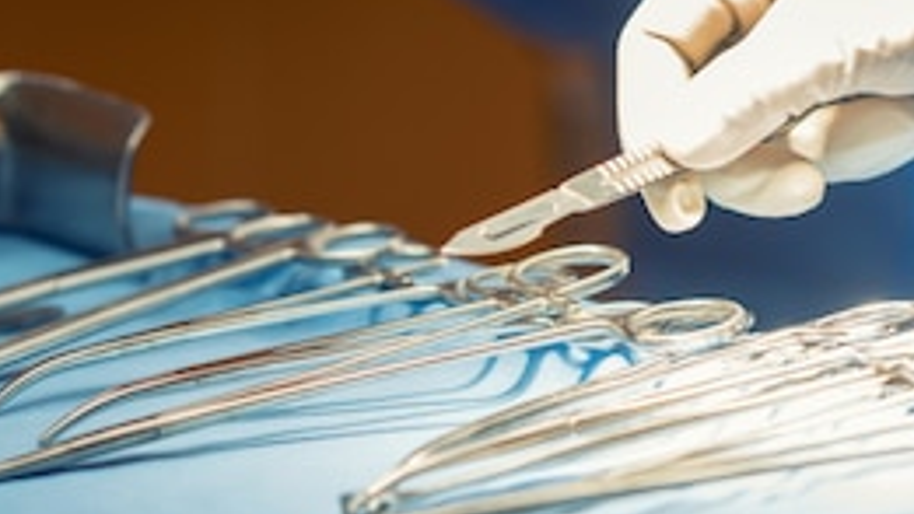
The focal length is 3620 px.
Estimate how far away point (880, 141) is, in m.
0.932
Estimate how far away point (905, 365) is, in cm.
80.3
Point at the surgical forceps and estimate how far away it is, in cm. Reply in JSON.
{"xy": [754, 459], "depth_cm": 75.2}
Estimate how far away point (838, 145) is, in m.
0.931
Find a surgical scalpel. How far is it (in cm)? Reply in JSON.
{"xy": [565, 204], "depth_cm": 87.4}
